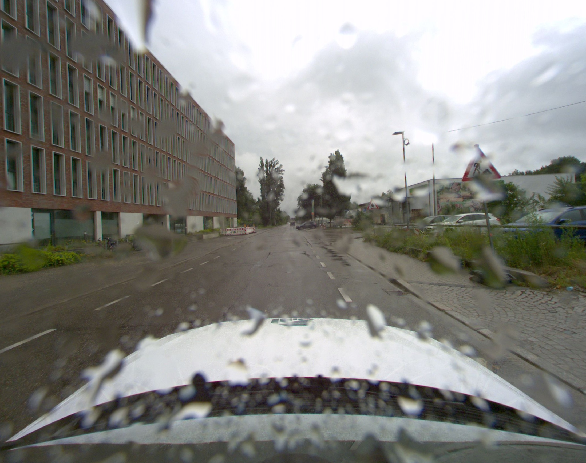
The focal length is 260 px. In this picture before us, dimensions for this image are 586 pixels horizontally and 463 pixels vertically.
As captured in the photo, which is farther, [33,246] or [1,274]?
[33,246]

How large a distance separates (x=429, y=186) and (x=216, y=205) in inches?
1833

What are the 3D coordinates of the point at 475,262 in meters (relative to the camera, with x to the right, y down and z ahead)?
(4.73, 0.78, 6.83)

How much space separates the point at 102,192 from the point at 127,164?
13.4 ft

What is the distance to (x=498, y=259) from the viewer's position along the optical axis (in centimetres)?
686

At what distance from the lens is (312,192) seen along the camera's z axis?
71380 millimetres

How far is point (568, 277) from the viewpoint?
522 cm

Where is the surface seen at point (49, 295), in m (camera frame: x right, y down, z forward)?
(-6.30, 1.61, 6.67)

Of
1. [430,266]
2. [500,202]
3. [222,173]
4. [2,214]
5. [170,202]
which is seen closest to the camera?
[430,266]

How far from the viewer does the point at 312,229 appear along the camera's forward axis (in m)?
54.8

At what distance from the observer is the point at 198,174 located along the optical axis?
135 ft

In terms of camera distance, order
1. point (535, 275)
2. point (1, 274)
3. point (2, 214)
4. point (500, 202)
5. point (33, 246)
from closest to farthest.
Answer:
1. point (535, 275)
2. point (1, 274)
3. point (2, 214)
4. point (33, 246)
5. point (500, 202)

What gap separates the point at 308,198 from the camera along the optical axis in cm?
7258

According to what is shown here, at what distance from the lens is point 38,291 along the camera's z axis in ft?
23.6

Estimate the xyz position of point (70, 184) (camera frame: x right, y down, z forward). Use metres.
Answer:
(-16.09, -3.38, 18.32)

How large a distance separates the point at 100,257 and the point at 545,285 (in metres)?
17.9

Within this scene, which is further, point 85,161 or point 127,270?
point 85,161

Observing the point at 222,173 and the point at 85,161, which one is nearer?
the point at 85,161

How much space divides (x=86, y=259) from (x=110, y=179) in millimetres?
11812

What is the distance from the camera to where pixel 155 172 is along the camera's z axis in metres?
29.0

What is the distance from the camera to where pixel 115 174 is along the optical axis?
75.7 ft

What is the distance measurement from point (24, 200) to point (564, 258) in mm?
24334

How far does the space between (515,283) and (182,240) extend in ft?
85.1
